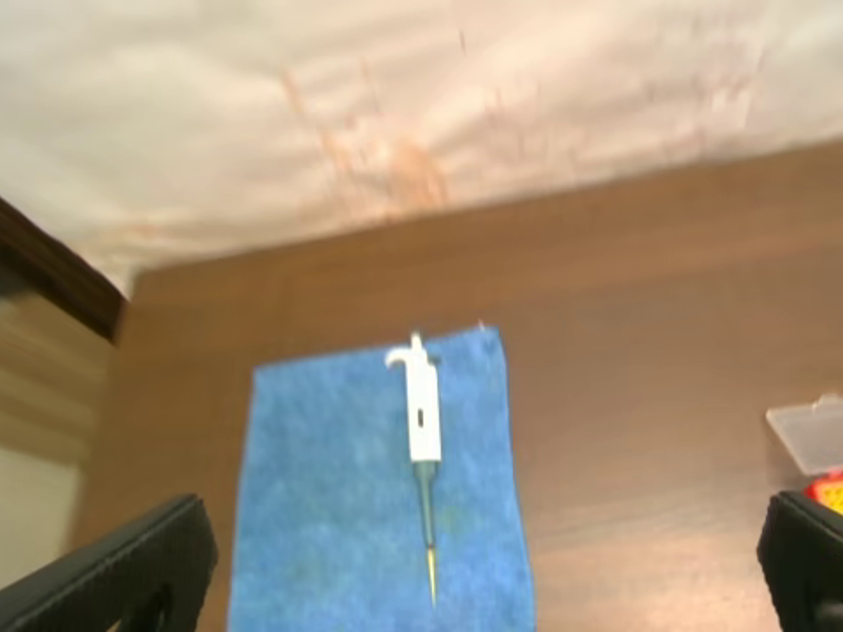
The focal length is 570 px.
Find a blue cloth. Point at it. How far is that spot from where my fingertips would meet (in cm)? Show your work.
Where the fingertips would meet: at (474, 529), depth: about 9.6 cm
Blue cloth: at (331, 550), depth: about 55.4 cm
Ahead = object depth - fingertip depth = 55.4 - 9.6 = 45.8 cm
Right of the fingertips: about -13.8 cm
Down from the fingertips: about 19.0 cm
Straight-line distance = sqrt(ahead^2 + right^2 + down^2) = sqrt(45.8^2 + (-13.8)^2 + 19.0^2) = 51.5 cm
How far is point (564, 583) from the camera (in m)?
0.510
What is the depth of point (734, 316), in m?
0.601
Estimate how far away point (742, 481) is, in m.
0.525
